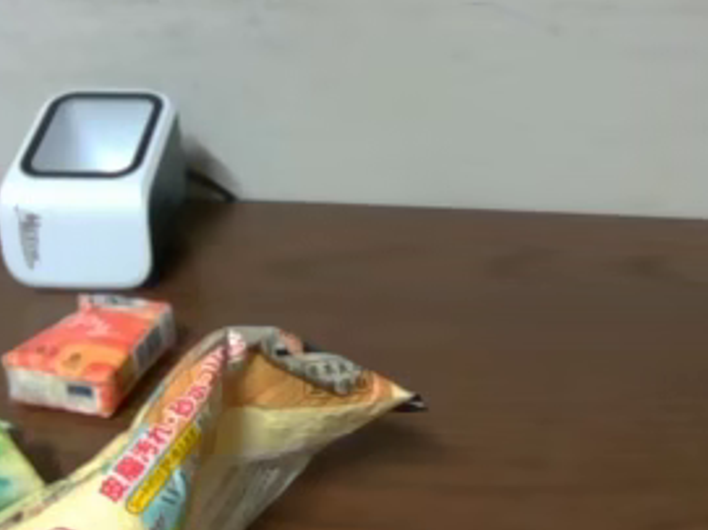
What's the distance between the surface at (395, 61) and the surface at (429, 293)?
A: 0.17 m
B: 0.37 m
A
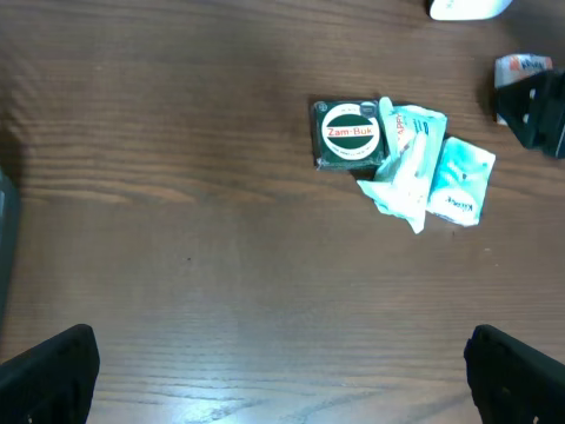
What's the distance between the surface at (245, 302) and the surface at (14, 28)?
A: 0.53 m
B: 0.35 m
B
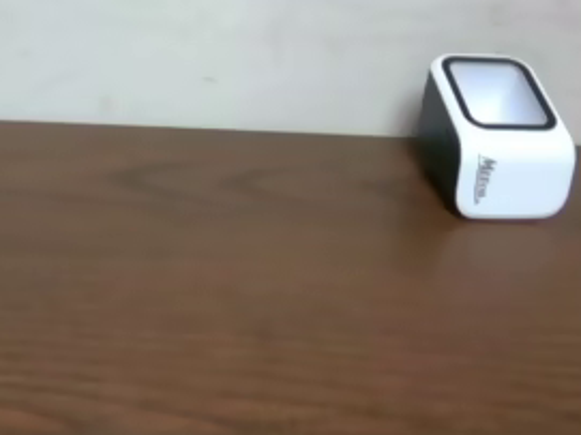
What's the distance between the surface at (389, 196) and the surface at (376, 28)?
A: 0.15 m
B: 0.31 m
A
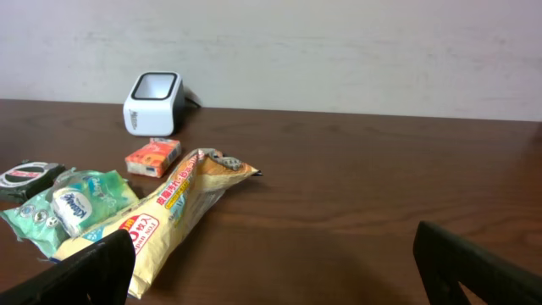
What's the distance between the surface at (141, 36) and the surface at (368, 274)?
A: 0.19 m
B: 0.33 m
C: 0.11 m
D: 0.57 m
D
